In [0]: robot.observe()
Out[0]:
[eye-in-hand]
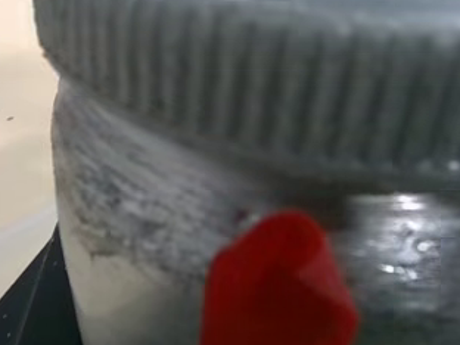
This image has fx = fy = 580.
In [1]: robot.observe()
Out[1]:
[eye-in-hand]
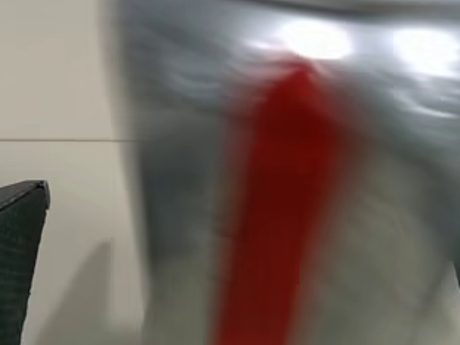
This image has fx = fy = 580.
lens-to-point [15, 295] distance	3.2 inches
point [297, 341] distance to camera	2.9 inches
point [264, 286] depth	2.7 inches
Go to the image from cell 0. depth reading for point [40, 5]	2.4 inches
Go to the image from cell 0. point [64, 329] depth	2.5 inches
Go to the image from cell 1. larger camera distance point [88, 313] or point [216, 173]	Point [88, 313]
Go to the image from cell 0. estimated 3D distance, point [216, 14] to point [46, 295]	1.5 inches
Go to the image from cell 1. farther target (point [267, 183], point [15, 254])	Point [15, 254]
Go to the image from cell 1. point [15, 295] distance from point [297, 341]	1.6 inches
